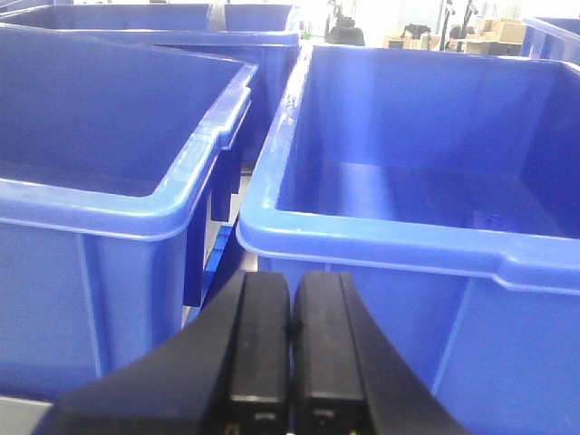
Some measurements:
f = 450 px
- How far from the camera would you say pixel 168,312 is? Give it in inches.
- 11.0 in.
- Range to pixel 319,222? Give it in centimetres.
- 20.9 cm.
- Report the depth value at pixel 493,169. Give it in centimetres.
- 65.4 cm.
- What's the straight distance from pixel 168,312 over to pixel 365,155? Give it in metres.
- 0.455 m.
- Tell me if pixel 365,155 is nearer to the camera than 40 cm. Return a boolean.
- False
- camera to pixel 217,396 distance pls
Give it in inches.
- 2.7 in.
